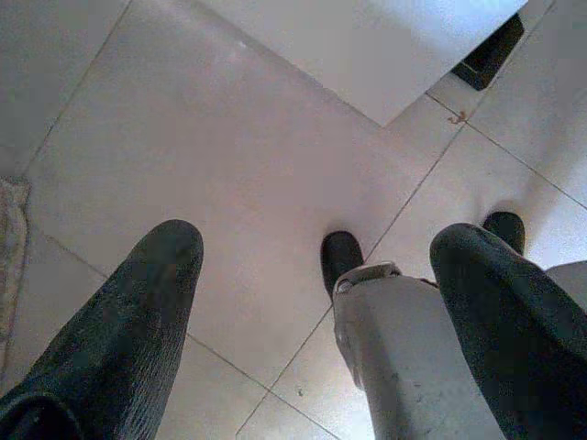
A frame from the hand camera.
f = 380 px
Compared with pixel (546, 336), is pixel (319, 329) closer to the camera? True or false?
false
Let me know the depth of pixel (458, 95).
approximately 0.607 m
Depth to pixel (312, 234), please.
approximately 0.618 m
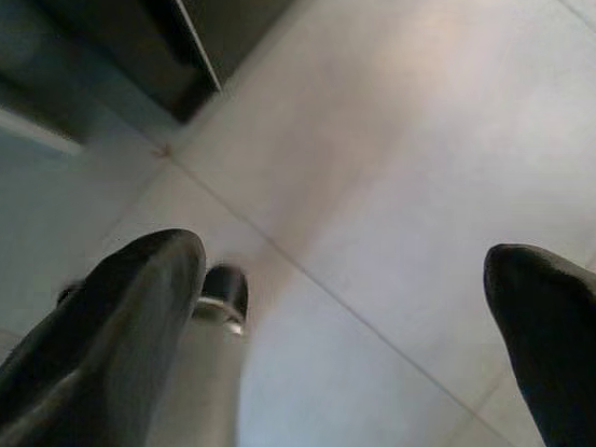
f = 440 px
Compared with pixel (543, 346), is pixel (178, 150) closer to the camera? True or false?
false
Let me know the depth of pixel (321, 9).
approximately 0.643 m
Depth to pixel (230, 95), please.
approximately 0.638 m
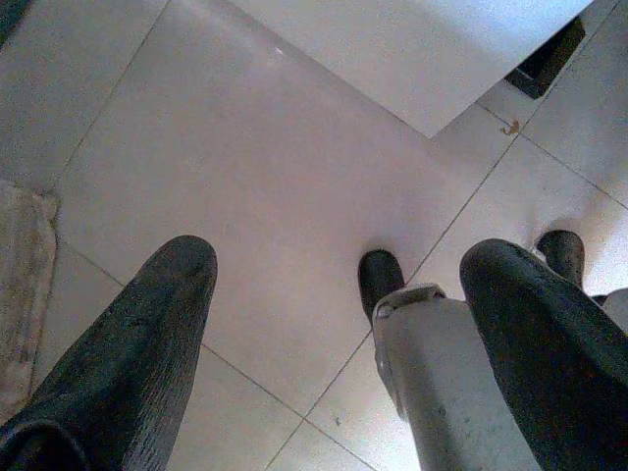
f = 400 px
Compared with pixel (134, 440), is pixel (158, 147) closer to the camera? True or false?
false
Let me know the depth of pixel (203, 51).
approximately 0.640 m
Depth to pixel (603, 30), please.
approximately 0.597 m
